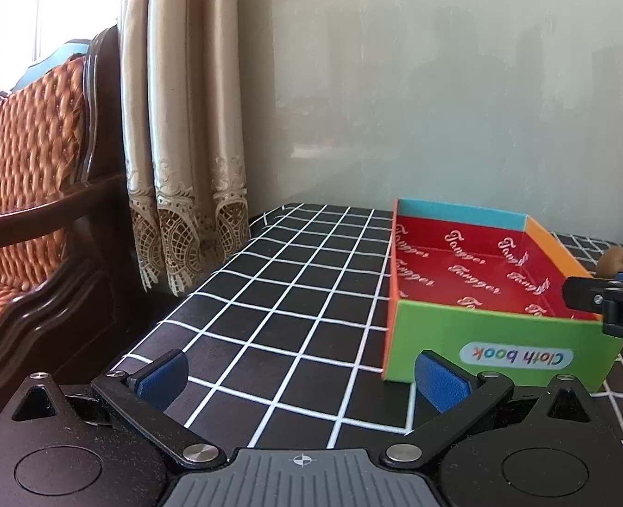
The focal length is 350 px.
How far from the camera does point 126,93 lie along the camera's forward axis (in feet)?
1.557

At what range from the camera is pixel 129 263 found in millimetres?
640

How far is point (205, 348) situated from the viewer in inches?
9.41

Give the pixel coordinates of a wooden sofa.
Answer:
[16, 209]

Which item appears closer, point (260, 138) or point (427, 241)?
point (427, 241)

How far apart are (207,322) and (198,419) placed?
0.103 metres

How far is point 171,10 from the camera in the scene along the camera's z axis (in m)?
0.429

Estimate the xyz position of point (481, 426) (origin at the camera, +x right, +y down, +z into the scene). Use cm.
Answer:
(4.3, 4.2, 7.1)

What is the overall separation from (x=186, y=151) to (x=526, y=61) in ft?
2.012

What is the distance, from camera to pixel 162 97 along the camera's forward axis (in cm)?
47.7

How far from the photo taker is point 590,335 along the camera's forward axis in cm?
15.8

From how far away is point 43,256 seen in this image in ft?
1.938

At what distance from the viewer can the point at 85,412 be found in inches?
2.92

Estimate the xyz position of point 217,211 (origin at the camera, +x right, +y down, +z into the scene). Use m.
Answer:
(-0.173, -0.078, 0.616)

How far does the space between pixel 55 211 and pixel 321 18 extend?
0.562 meters

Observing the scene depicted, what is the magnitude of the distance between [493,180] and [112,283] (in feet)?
2.477

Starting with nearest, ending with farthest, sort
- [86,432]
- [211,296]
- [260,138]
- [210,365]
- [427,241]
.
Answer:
[86,432] < [210,365] < [211,296] < [427,241] < [260,138]
